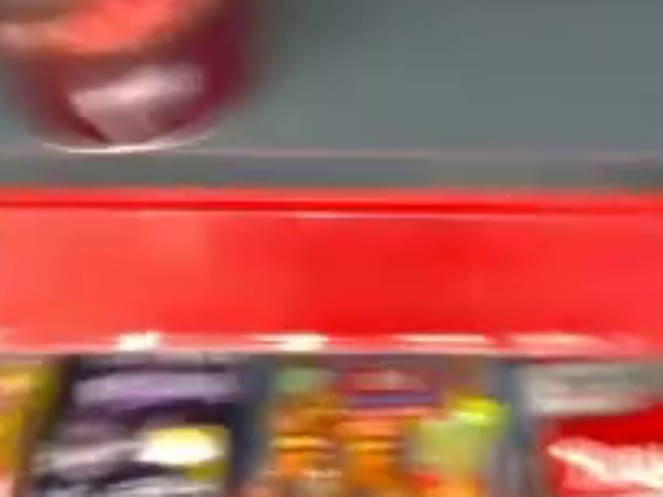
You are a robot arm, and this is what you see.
Find the distance between the point at <479, 131> and the camera. (Unit: centimetres) 25.0
Find the distance between the point at <593, 225> and the camera. (Unit: centimetres) 23.8
Find the distance between the point at <268, 456> and the camera. (Unit: centimetres) 61.6
Find the distance between the point at <238, 216> and the camera. (Unit: centimetres) 24.2
Find the distance between the point at <521, 410> and the camera. (Unit: centimetres) 64.0
Find the distance between the point at <108, 375> and the camera. (Unit: centimetres) 67.0
How far back from the lens is the point at <261, 232>, in centimetres? 24.3
